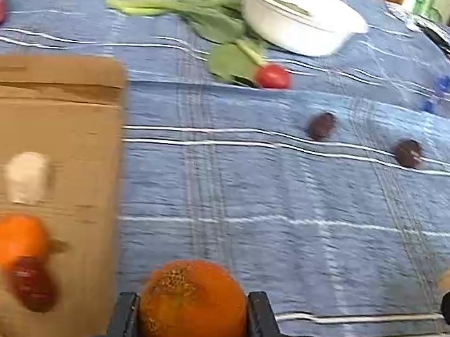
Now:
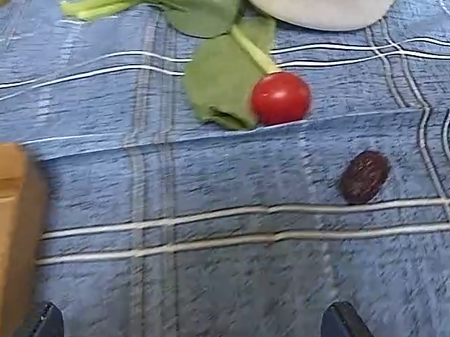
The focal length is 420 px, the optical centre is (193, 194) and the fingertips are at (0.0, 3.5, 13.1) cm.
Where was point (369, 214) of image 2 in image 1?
[325, 146]
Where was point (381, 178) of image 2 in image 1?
[332, 129]
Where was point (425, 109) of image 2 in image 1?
[358, 100]
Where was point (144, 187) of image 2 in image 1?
[189, 111]
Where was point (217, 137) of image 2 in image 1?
[238, 88]
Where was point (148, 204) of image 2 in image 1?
[192, 120]
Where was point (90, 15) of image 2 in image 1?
[133, 12]
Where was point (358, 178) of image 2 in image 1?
[322, 125]
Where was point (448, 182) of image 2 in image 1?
[369, 140]
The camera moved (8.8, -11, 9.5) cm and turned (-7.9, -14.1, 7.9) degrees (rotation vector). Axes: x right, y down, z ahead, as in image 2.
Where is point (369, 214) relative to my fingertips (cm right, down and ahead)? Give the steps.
Match in image 1: (325, 146)
Lens distortion: significant, but it mostly cancels in the depth
With the camera's turn undone = (325, 146) rotated by (7.9, 14.1, -7.9) degrees = (443, 48)
Parallax in y = 48 - 214 = -166 px
Pixels from centre = 48 - 194 = -146 px
Depth = (focal length * move down - pixels from centre * move ahead) / parallax = (420 * (-11) - (-146) * 9.5) / (-166) = (-4620 - (-1387)) / (-166) = -3233 / (-166) = 19.5 cm
Right of the camera: about 8.8 cm
Down from the camera: about 1.0 cm
From the fingertips = (right, down, depth) - fingertips = (8.8, 1.0, 19.5) - (0.0, 3.5, 13.1) = (8.8, -2.5, 6.4) cm
Would the fingertips close on that exact spot? no
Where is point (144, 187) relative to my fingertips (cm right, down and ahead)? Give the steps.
Match in image 1: (189, 111)
Lens distortion: small
With the camera's turn undone = (189, 111) rotated by (7.9, 14.1, -7.9) degrees = (279, 40)
Parallax in y = 40 - 187 = -147 px
Pixels from centre = 40 - 194 = -154 px
Depth = (focal length * move down - pixels from centre * move ahead) / parallax = (420 * (-11) - (-154) * 9.5) / (-147) = (-4620 - (-1463)) / (-147) = -3157 / (-147) = 21.5 cm
Right of the camera = (x - centre x) * depth / focal length = (144 - 193) * 21.5 / 420 = -2.5 cm
Down from the camera = (y - centre y) * depth / focal length = (187 - 194) * 21.5 / 420 = -0.4 cm
From the fingertips = (right, down, depth) - fingertips = (-2.5, -0.4, 21.5) - (0.0, 3.5, 13.1) = (-2.5, -3.9, 8.4) cm
Would the fingertips close on that exact spot? no
